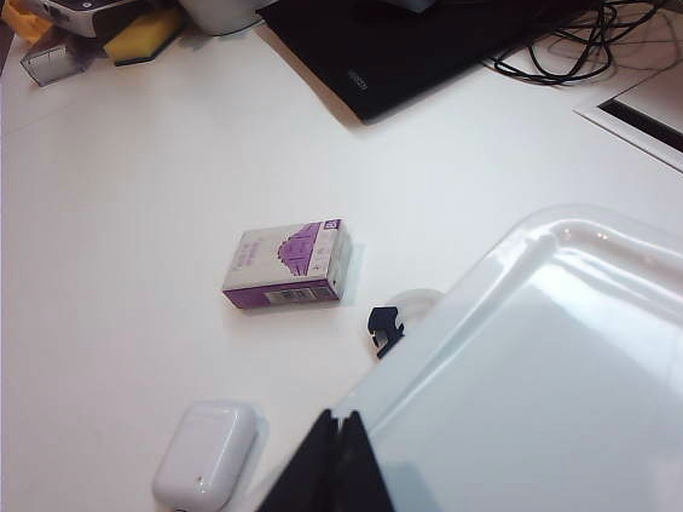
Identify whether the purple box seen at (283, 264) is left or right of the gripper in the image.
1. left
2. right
1
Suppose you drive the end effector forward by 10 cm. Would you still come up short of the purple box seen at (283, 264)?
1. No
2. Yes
2
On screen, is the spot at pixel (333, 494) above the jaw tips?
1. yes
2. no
2
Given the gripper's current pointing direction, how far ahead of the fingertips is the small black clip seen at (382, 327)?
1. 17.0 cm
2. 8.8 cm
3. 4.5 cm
1
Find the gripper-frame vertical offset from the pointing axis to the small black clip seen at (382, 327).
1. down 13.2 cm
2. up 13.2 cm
1
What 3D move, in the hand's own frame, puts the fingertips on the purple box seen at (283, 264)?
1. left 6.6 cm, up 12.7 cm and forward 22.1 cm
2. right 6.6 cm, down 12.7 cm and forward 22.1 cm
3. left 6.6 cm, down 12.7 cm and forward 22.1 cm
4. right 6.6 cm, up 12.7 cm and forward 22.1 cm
3
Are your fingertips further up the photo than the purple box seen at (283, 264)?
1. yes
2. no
2
